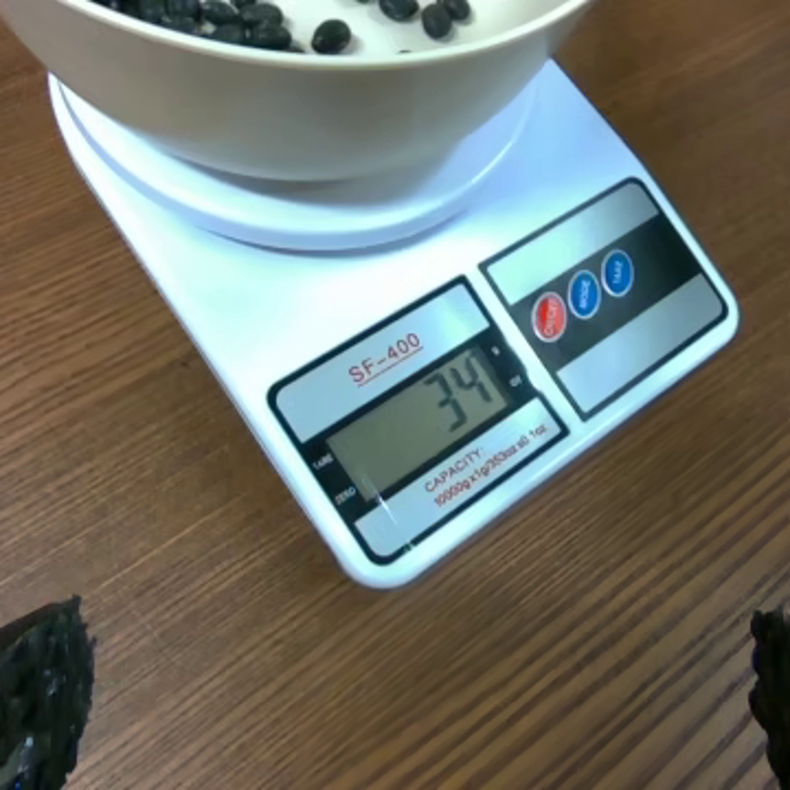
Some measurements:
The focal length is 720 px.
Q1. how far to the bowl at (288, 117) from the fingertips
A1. Approximately 102 mm

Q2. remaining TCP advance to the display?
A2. Approximately 109 mm

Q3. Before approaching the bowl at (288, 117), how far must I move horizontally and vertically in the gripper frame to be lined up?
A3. 28 mm to the left / 60 mm up

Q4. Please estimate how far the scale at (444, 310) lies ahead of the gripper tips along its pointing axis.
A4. Approximately 124 mm

